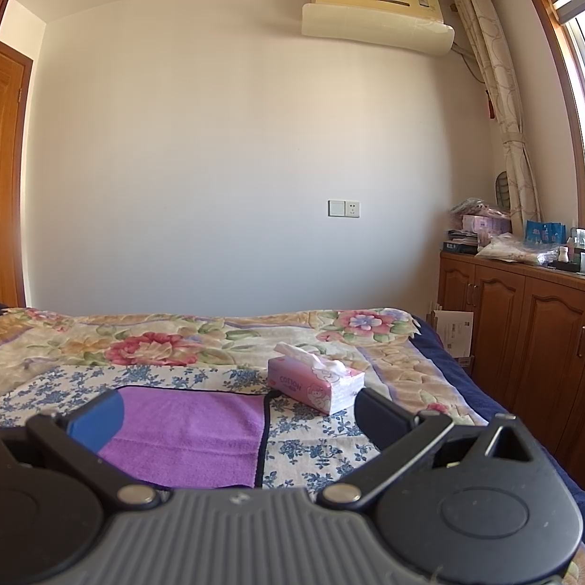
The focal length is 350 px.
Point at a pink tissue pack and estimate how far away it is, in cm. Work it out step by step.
Location: (329, 393)
Edges: (309, 406), (317, 366)
Apparent span = √((317 - 309)² + (406 - 366)²) = 41 px
True span ≈ 6.8 cm
Depth = focal length · true span / apparent span = 350 · 6.8 / 41 = 58.0 cm
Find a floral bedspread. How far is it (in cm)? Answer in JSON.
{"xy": [22, 361], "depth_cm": 79.3}
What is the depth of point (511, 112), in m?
1.162
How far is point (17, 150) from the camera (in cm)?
174.9
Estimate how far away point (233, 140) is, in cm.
175.0
